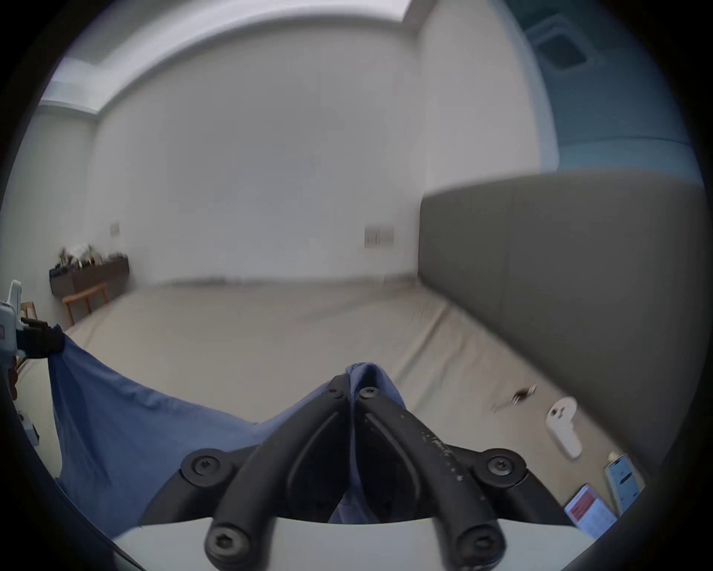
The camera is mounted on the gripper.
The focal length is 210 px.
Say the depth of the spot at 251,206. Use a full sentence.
The distance between the lens and the spot at 251,206 is 1.102 m.
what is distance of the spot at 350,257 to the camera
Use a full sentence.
The depth of the spot at 350,257 is 1.260 m.
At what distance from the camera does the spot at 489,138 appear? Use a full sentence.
Looking through the camera, the spot at 489,138 is about 0.570 m away.
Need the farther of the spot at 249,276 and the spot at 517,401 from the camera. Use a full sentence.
Looking at the spot at 249,276 and the spot at 517,401, the one further back is the spot at 249,276.
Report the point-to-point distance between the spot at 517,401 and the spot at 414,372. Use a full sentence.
The estimated distance from the spot at 414,372 to the spot at 517,401 is 0.256 m.
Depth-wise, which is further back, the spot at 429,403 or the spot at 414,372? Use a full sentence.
In terms of distance to the camera, between the spot at 429,403 and the spot at 414,372 the larger belongs to the spot at 414,372.
